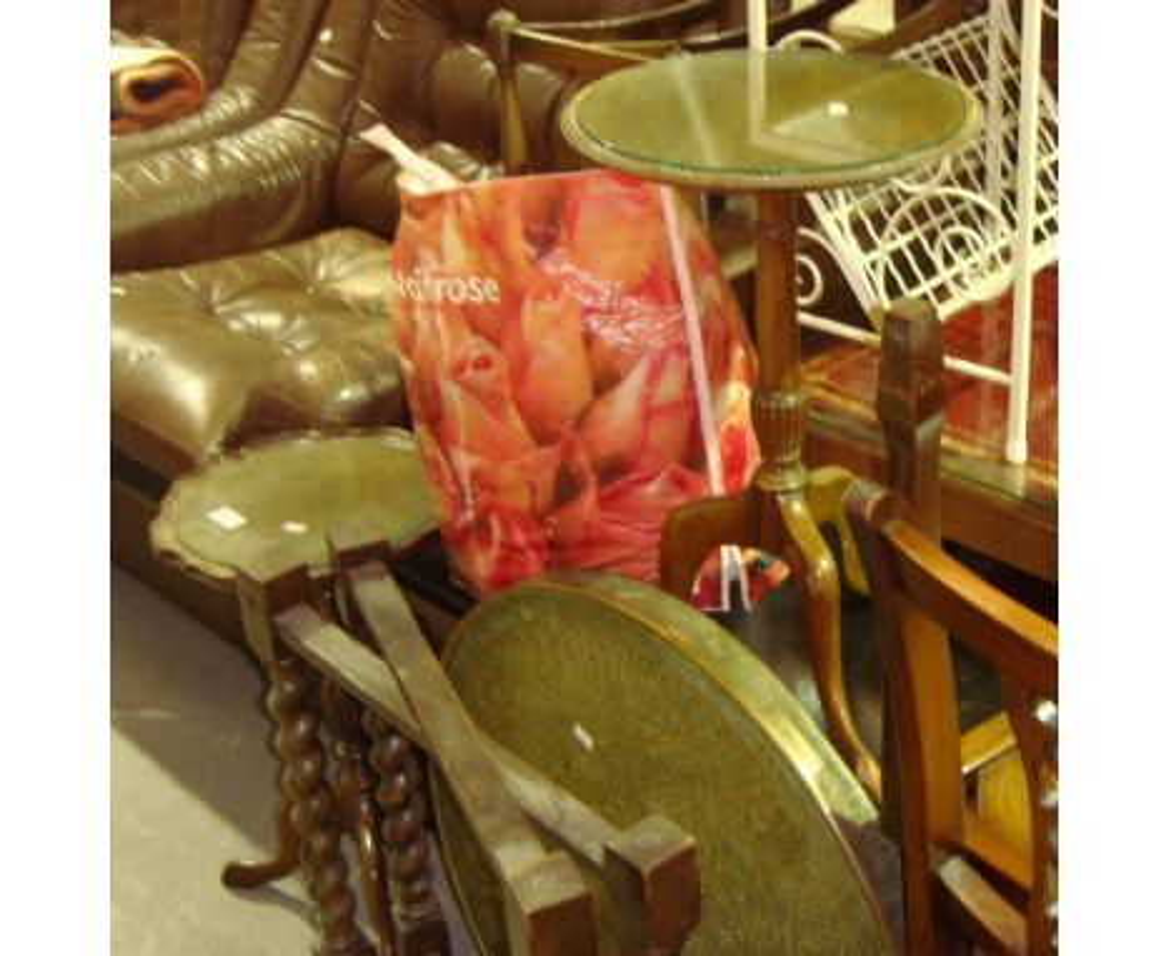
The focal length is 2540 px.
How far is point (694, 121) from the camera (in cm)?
194.9
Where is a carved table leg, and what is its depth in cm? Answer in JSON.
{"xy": [824, 629], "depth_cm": 209.0}
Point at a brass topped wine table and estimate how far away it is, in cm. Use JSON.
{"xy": [776, 166], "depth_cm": 184.1}
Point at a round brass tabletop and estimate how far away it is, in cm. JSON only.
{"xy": [771, 121], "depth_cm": 194.5}
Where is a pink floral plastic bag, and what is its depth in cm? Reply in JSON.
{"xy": [569, 371], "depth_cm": 214.5}
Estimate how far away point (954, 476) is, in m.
2.362
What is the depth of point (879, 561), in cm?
160.9
